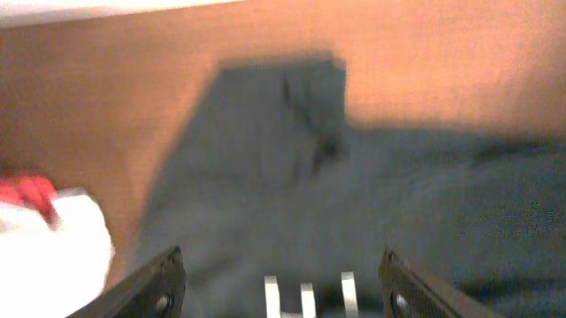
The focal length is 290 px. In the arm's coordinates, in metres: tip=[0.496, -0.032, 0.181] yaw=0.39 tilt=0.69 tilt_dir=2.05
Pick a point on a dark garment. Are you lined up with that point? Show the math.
Dark garment: at (289, 191)
Where the gripper would land if it went straight down: (297, 238)
Gap right in the picture ≈ -0.008 m
Gap up in the picture ≈ 0.047 m
Picture right, in the arm's axes = (cos(yaw), sin(yaw)) = (cos(0.39), sin(0.39)) = (0.925, 0.380)
Picture up, in the arm's axes = (-sin(yaw), cos(yaw)) = (-0.380, 0.925)
Move = gap right × picture right + gap up × picture up = -0.008 × (0.925, 0.380) + 0.047 × (-0.380, 0.925) = (-0.025, 0.040) m
New position = tip + move = (0.496, -0.032) + (-0.025, 0.040) = (0.471, 0.008) m
Distance to move = √((-0.025)² + 0.040²) = 0.047 m
Lined up (within 0.02 m)? 0.047 ≥ 0.02, so no
